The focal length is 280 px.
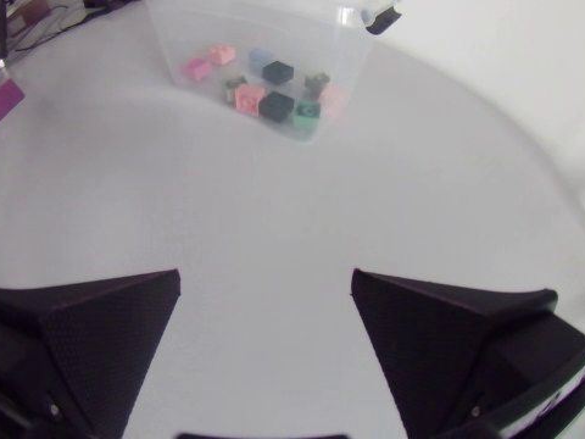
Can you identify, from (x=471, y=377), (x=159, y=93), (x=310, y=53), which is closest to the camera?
(x=471, y=377)

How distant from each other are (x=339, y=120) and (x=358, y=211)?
0.138 metres

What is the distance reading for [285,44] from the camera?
0.670 feet

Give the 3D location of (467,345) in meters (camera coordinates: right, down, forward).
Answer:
(0.041, 0.029, 0.050)

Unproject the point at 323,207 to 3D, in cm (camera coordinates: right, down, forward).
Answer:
(3.1, -1.1, 27.8)

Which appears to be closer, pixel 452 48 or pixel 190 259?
pixel 190 259

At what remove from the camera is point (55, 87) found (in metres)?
0.348

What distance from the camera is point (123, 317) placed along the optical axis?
6.7 cm

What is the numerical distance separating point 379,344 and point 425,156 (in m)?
0.313

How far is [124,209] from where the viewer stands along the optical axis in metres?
0.251

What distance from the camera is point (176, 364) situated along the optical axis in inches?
7.55

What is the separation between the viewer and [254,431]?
0.571ft

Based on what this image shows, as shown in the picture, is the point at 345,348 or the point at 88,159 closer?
the point at 345,348

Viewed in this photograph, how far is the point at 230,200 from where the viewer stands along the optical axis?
0.887 feet

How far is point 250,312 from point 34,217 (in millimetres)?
286

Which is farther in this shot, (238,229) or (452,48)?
(452,48)

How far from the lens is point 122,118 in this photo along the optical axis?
1.023 feet

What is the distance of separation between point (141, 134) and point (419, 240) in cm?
35.0

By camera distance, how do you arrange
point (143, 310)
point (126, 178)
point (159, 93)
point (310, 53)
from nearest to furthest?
point (143, 310) < point (310, 53) < point (126, 178) < point (159, 93)

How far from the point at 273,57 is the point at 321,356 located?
0.872 feet

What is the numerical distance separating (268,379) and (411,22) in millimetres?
645

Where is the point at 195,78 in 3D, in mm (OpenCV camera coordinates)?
(-124, -184, 313)

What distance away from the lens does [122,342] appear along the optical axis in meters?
0.065
